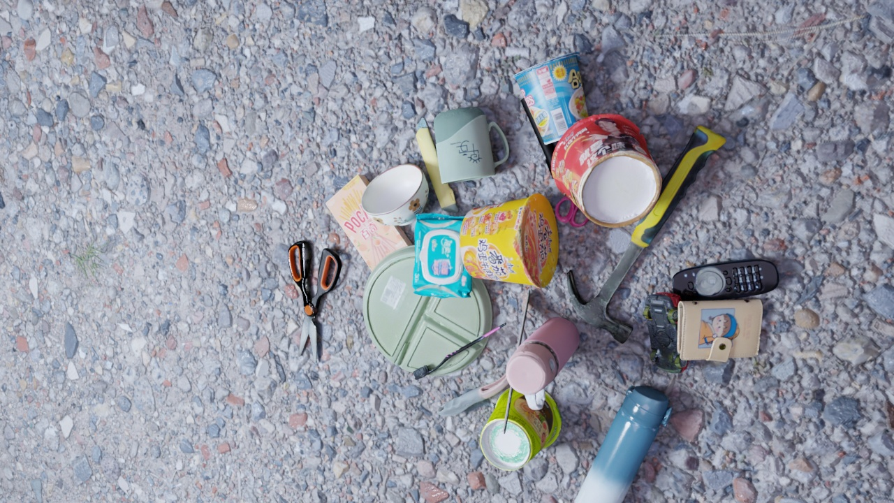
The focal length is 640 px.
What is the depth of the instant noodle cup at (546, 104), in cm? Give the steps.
Edges: (530, 67), (557, 141)
Actual span across the line of sight ≈ 11.4 cm
Span in pixels = √((557 − 530)² + (141 − 67)²) = 79 px
Distance = focal length × actual span / span in pixels = 640 × 11.4 / 79 = 92.4 cm
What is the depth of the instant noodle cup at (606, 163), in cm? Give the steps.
Edges: (608, 113), (608, 227)
Actual span across the line of sight ≈ 15.4 cm
Span in pixels = 227 − 113 = 114 px
Distance = focal length × actual span / span in pixels = 640 × 15.4 / 114 = 86.5 cm
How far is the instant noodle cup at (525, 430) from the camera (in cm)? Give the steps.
Edges: (481, 431), (560, 431)
Actual span across the line of sight ≈ 12.3 cm
Span in pixels = 560 − 481 = 79 px
Distance = focal length × actual span / span in pixels = 640 × 12.3 / 79 = 99.6 cm
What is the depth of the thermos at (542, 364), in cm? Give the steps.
Edges: (564, 318), (519, 393)
Actual span across the line of sight ≈ 12.5 cm
Span in pixels = √((564 − 519)² + (393 − 318)²) = 87 px
Distance = focal length × actual span / span in pixels = 640 × 12.5 / 87 = 92.0 cm
